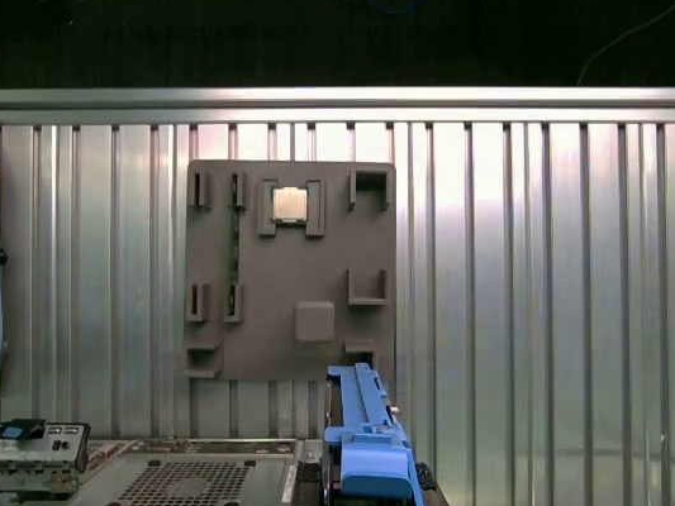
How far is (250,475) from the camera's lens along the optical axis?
1.300 ft

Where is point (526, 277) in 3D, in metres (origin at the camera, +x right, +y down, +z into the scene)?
(0.191, 0.025, 0.506)

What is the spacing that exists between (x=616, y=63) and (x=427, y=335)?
4.087 feet

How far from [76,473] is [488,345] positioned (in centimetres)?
38.0

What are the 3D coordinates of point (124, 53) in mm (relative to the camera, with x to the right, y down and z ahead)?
(-563, -527, 1336)

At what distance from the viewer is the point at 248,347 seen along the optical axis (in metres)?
0.486

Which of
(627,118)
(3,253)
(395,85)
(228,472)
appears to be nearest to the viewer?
(228,472)

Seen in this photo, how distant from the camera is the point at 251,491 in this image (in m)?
0.365

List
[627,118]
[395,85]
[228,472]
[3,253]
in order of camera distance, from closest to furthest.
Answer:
[228,472]
[3,253]
[627,118]
[395,85]

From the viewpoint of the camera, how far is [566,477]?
49.4 centimetres

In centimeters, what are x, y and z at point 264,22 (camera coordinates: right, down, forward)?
(-19.5, -61.3, 134.8)

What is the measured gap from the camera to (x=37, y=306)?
0.497 m

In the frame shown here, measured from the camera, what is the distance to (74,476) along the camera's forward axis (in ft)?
1.197

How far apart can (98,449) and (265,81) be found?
109.5 centimetres

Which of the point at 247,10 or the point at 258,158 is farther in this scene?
the point at 247,10

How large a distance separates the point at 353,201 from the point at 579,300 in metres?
0.253

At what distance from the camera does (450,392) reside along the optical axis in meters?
0.497

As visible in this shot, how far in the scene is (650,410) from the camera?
50.0 centimetres

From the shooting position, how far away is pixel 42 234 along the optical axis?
500 mm

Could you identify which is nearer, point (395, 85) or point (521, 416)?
point (521, 416)

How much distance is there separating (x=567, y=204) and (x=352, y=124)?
234 mm

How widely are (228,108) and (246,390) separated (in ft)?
0.933

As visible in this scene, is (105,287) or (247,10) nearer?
(105,287)
